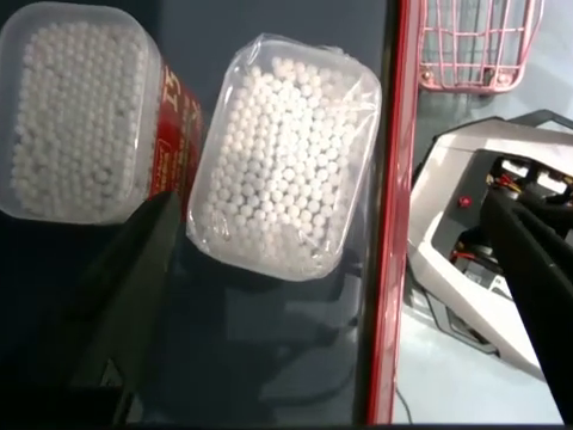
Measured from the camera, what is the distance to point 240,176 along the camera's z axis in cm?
14.9

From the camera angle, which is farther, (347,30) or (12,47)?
(347,30)

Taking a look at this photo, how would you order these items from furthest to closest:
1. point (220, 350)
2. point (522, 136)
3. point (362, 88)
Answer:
point (522, 136), point (220, 350), point (362, 88)

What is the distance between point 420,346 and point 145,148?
43.67 inches

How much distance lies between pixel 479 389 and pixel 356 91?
1.23 m

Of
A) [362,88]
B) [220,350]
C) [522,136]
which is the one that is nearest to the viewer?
[362,88]

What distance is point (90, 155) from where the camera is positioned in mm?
152

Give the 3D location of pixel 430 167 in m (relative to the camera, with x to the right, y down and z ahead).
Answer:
(0.364, -0.118, 0.975)

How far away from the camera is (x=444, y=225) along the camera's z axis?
0.97m

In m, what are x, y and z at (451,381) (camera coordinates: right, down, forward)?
(0.477, 0.482, 1.093)

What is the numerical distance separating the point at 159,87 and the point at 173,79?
0.066 ft

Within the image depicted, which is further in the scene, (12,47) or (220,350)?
(220,350)

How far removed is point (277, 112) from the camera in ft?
0.48

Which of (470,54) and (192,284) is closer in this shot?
(192,284)

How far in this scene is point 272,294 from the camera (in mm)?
230

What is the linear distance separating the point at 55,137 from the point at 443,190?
0.96 m

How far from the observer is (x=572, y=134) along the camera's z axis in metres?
0.97

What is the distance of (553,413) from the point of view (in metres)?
1.09

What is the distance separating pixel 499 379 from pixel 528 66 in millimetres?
957

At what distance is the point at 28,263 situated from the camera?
0.791ft

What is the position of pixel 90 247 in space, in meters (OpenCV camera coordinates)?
(-0.119, 0.020, 0.240)

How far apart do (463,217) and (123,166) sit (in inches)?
38.02

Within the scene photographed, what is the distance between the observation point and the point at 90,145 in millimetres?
152
